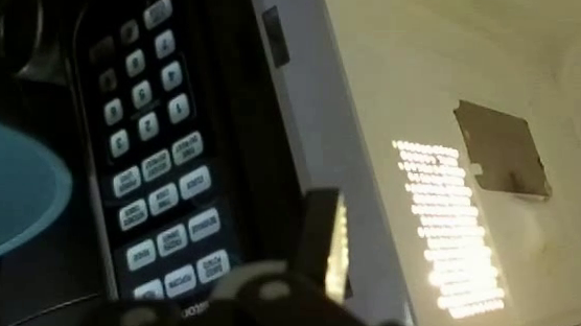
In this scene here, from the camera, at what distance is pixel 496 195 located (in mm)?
383

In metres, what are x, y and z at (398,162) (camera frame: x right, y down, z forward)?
(0.046, 0.000, 0.321)

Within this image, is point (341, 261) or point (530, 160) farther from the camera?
point (530, 160)

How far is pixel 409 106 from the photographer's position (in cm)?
34.9

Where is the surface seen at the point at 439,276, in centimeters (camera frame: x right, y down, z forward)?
(6.1, 4.7, 31.0)

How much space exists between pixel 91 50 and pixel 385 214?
15.6 centimetres

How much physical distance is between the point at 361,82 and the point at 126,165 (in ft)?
0.345

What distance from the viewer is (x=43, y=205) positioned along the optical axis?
399 millimetres

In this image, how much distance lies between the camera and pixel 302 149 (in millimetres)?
324

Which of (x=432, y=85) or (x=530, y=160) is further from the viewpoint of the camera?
(x=530, y=160)

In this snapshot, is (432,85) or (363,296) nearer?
(363,296)

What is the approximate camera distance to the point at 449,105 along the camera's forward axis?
0.383m

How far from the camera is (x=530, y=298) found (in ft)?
1.202

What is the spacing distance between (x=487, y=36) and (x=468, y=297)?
0.195 m

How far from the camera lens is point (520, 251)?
0.378 metres

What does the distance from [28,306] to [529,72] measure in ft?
1.136

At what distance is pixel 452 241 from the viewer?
0.330 metres

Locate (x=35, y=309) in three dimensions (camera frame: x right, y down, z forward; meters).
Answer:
(-0.147, 0.086, 0.480)

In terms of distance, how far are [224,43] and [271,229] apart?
0.082m

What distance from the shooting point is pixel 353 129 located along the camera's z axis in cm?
31.0

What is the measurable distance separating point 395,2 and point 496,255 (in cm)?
13.3

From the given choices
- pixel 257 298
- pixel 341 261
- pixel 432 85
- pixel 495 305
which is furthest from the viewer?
pixel 432 85

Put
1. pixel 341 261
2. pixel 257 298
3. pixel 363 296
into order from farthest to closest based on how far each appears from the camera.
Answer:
1. pixel 363 296
2. pixel 341 261
3. pixel 257 298
